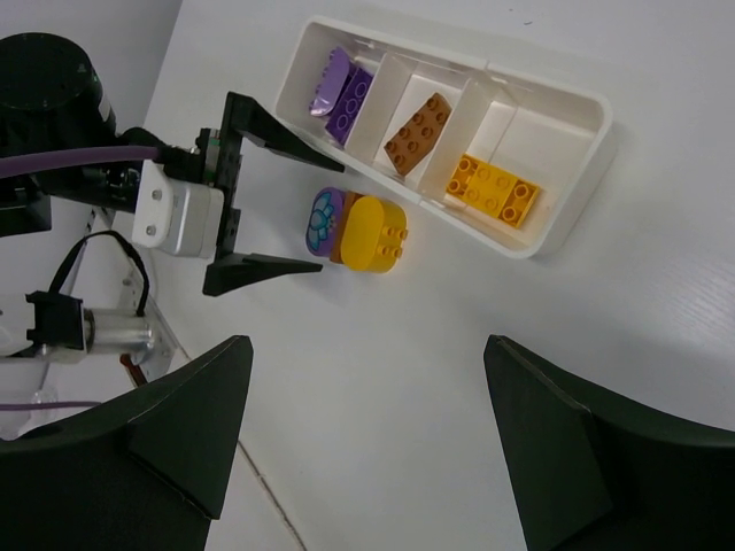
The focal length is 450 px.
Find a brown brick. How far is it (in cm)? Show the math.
Pixel: (416, 125)
Opposite edges: (392, 163), (448, 104)
Size in the image = √((448 - 392)² + (163 - 104)²) = 81 px
True size ≈ 6.4 cm
Distance = focal length · true size / size in the image = 450 · 6.4 / 81 = 35.6 cm
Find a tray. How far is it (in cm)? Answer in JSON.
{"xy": [574, 102], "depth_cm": 25.3}
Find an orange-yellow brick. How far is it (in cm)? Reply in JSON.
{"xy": [494, 187], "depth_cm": 31.2}
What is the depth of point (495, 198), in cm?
31.0
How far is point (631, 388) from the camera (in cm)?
26.7
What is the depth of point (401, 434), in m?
0.371
